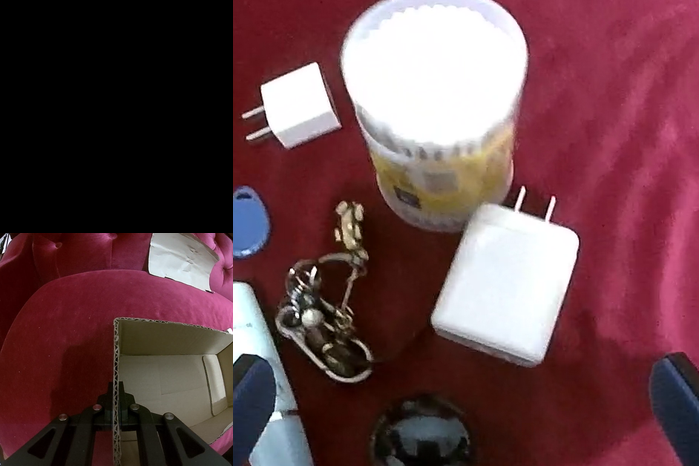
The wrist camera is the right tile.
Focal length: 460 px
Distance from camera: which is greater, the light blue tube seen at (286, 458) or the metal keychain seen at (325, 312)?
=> The metal keychain
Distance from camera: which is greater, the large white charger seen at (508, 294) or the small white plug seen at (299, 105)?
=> The small white plug
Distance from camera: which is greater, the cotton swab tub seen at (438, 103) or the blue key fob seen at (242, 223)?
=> The blue key fob
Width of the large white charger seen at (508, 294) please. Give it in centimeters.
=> Approximately 4.2 cm
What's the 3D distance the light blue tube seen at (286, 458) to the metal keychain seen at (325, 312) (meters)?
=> Approximately 0.060 m
